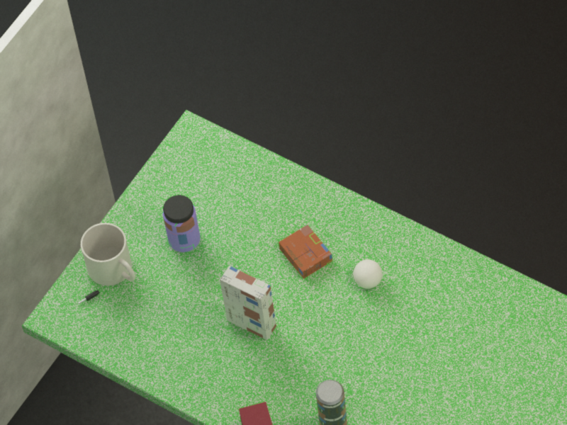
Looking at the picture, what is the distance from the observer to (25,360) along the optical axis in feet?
17.641

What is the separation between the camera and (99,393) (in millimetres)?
5467

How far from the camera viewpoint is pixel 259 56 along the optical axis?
19.528ft

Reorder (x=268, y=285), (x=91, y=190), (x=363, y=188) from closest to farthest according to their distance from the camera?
(x=268, y=285) → (x=91, y=190) → (x=363, y=188)

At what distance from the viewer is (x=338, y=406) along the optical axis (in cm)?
431.6

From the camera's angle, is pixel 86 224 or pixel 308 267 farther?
pixel 86 224

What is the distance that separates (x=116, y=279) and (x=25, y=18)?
55.4cm

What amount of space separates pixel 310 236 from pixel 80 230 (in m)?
0.880

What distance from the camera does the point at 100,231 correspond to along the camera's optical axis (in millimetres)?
4610

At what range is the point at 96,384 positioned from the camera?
548.1 cm

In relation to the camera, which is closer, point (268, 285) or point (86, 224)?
point (268, 285)

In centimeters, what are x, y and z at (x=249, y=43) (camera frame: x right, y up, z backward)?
(-8.6, 43.3, -597.6)

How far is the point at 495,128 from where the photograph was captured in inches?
227.84

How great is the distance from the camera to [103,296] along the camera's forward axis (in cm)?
460.7

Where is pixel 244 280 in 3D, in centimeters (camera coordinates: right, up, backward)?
(-7.4, -12.8, -442.0)

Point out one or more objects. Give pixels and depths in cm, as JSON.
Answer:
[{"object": "box", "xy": [248, 302], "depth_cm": 443.8}, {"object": "ball", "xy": [368, 274], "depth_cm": 453.2}]

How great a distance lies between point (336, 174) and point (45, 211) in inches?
35.85

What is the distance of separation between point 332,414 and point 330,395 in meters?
0.047
